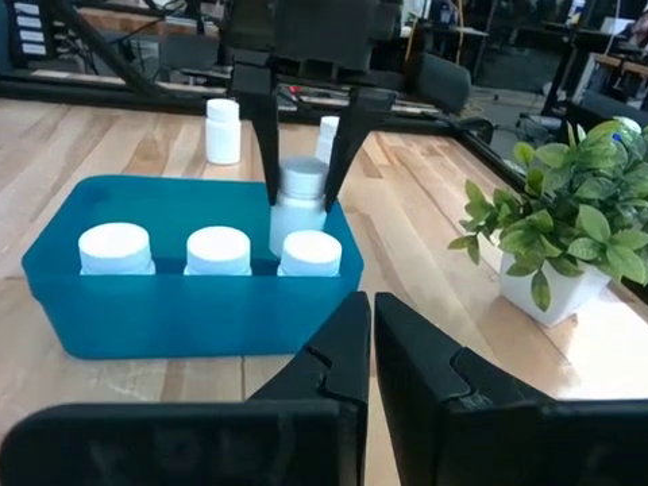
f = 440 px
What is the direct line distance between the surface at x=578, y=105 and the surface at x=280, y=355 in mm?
3456 millimetres

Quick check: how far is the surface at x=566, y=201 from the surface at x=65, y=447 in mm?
322 millimetres

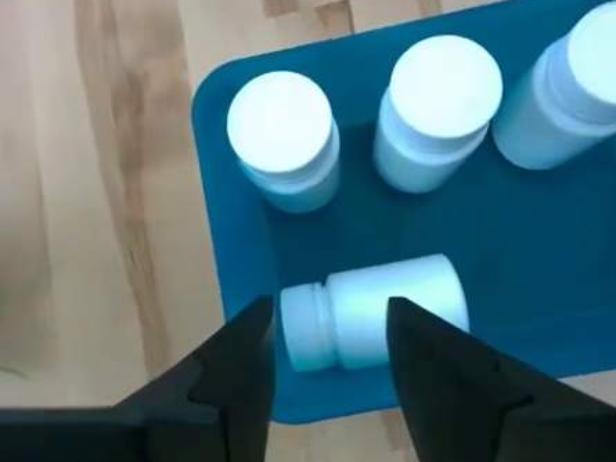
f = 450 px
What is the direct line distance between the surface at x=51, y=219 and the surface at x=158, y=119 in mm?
78 millimetres

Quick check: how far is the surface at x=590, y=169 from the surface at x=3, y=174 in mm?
301 millimetres

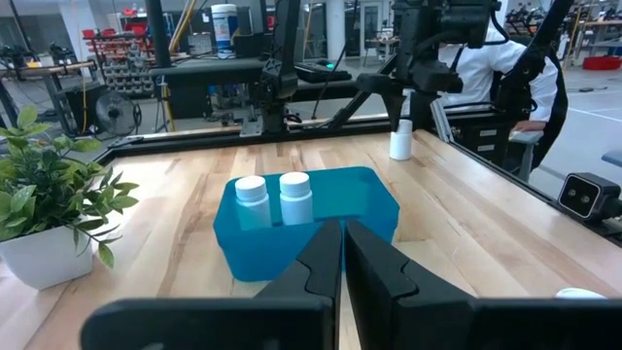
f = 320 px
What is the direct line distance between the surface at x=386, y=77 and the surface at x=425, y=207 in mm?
231 millimetres

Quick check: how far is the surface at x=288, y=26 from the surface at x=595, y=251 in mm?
582 millimetres

